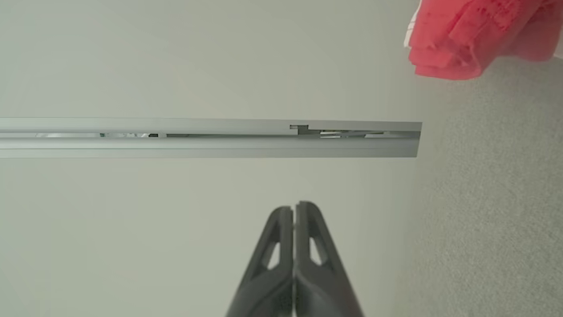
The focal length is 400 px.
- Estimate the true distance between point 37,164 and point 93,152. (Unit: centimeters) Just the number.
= 11.2
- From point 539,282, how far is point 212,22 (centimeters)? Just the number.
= 59.9
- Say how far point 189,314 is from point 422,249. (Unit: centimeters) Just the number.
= 63.6
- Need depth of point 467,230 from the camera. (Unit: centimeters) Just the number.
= 28.6
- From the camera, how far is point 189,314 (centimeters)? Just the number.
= 85.8
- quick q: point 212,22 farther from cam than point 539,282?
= yes
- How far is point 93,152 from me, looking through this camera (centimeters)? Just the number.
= 73.4
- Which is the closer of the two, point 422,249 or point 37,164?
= point 422,249
